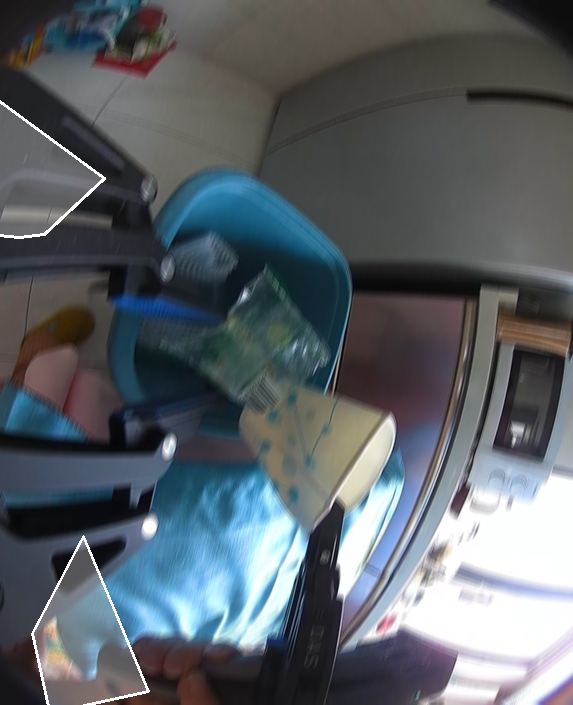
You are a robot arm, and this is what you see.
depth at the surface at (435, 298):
517 millimetres
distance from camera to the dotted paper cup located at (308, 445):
128 millimetres
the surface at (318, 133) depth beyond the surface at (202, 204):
451 millimetres
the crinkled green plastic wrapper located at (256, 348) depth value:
124 millimetres
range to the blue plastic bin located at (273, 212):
203 millimetres
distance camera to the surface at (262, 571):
170 millimetres
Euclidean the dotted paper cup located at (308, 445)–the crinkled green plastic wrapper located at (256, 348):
54 millimetres
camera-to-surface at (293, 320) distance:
134 millimetres
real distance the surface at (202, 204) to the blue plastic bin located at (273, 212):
60 millimetres
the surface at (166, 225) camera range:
135 millimetres
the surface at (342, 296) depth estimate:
270 millimetres
